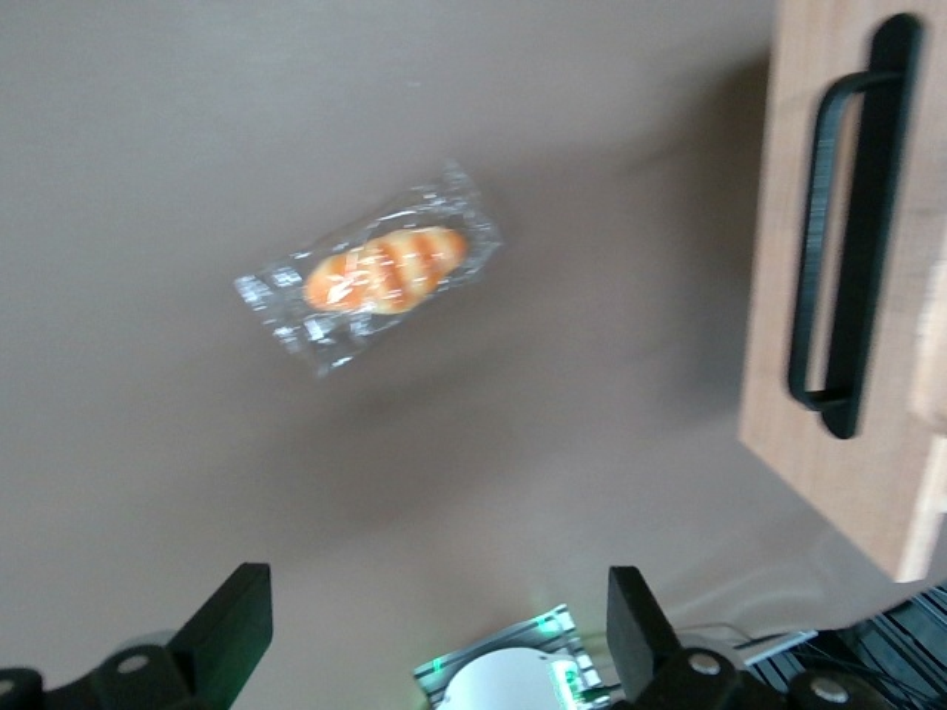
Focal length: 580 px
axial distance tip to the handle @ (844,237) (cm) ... 14
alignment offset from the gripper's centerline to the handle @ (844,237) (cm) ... right 20 and up 9
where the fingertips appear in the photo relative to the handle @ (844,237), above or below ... below
